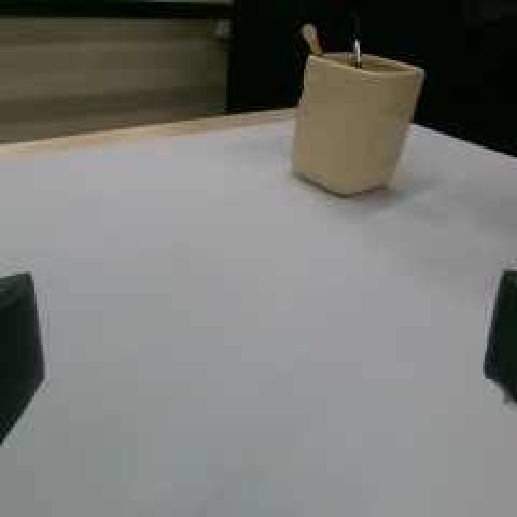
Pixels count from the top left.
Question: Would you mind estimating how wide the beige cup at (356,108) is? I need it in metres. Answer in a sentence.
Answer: The beige cup at (356,108) is roughly 0.098 m across.

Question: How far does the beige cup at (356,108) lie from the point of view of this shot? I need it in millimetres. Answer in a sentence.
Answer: The estimated depth of the beige cup at (356,108) from the camera is 384 mm.

